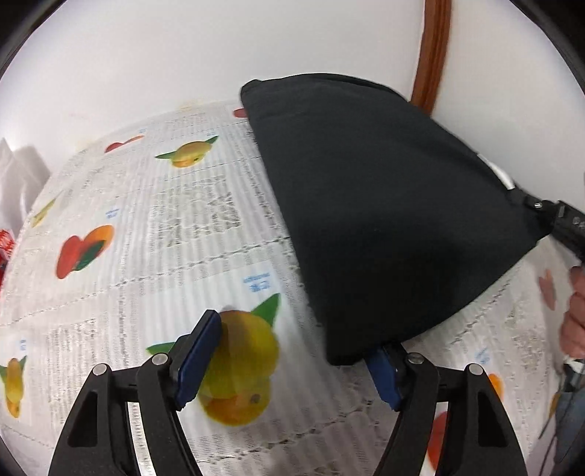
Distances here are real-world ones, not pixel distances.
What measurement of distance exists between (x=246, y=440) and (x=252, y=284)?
0.312 feet

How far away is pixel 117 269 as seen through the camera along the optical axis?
0.454 ft

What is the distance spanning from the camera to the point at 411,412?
0.137 ft

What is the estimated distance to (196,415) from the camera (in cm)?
8.6

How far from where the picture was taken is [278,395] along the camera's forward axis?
0.305ft

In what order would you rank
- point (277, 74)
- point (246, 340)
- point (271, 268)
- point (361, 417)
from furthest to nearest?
point (277, 74) → point (271, 268) → point (246, 340) → point (361, 417)

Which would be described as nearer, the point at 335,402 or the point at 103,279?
the point at 335,402

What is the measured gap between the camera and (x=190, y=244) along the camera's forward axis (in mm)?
160

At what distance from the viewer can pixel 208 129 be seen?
29.8 cm

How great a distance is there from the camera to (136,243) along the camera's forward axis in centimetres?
15.6

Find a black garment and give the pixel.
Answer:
[384, 205]

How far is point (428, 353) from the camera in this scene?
0.113 meters

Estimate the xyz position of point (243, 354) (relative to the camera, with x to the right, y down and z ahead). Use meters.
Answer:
(-0.026, 0.062, 0.108)

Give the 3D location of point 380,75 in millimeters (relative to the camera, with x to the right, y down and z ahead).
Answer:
(230, -431, 449)

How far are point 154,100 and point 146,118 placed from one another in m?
0.042

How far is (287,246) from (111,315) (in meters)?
0.140

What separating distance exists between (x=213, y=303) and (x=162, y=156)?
222 mm

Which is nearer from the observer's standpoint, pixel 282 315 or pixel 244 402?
pixel 244 402

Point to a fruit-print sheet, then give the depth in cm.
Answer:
(152, 235), 16.3 cm
